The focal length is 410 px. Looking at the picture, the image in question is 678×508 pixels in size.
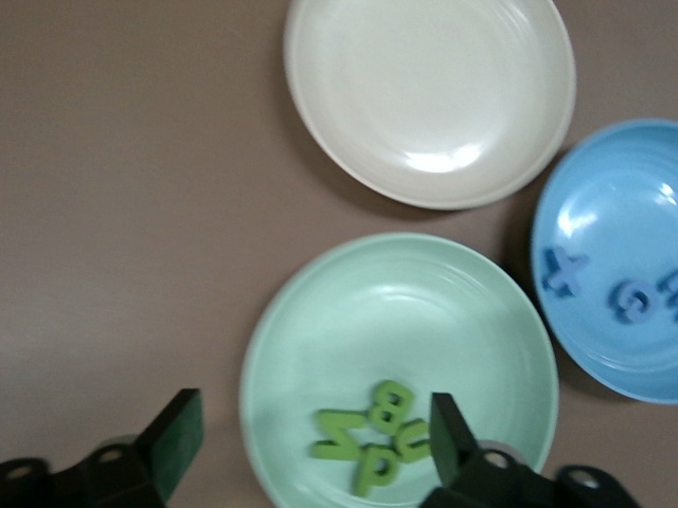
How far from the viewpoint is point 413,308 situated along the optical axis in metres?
0.277

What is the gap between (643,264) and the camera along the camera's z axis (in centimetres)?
30.7

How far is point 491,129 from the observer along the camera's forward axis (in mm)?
297

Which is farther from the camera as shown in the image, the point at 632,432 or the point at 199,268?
the point at 632,432

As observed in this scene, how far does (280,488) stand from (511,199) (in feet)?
0.811

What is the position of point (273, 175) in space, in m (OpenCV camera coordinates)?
(-0.046, -0.056, 0.275)

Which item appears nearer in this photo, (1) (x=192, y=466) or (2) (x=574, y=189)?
(1) (x=192, y=466)

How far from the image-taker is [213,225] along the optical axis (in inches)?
10.50

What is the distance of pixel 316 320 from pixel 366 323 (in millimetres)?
33

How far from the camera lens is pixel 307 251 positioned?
27.4 cm

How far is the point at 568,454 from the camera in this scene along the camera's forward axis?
29.0 centimetres

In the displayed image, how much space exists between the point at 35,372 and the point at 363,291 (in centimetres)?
20.6

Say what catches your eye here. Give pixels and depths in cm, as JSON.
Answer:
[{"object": "green plate", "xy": [403, 319], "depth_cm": 27.6}, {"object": "blue plate", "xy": [604, 212], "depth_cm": 30.6}, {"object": "beige plate", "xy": [429, 95], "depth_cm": 29.2}]

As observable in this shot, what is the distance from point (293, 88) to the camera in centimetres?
25.6

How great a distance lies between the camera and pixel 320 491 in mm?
255

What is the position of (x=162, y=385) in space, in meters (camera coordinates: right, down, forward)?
(-0.112, 0.080, 0.255)

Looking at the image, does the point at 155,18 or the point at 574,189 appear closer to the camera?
the point at 155,18

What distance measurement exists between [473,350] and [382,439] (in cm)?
8.5
